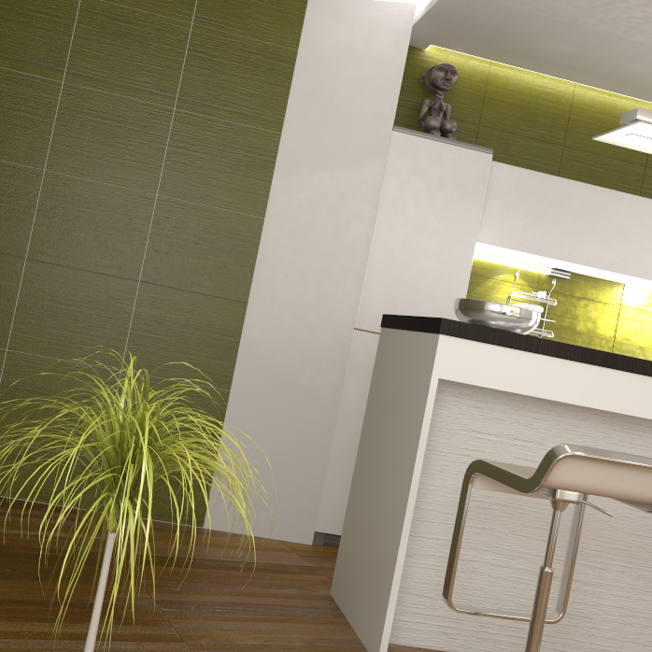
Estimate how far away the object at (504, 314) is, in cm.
308.0
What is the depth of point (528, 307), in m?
4.561
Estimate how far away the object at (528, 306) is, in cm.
458.8
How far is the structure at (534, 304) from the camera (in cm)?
463.0
